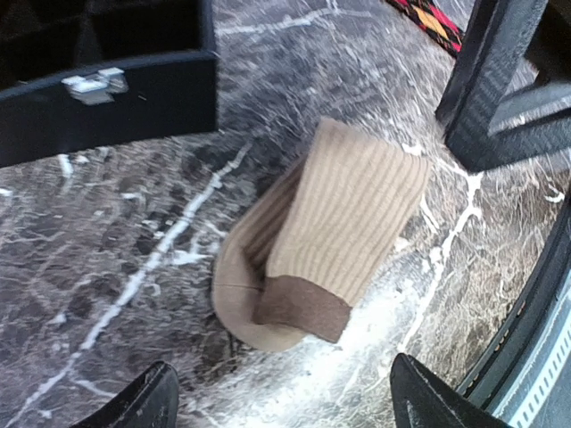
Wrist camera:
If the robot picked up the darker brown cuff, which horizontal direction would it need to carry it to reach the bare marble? Left.
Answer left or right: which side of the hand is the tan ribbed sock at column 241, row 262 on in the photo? Left.
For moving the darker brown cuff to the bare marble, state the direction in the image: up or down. Up.
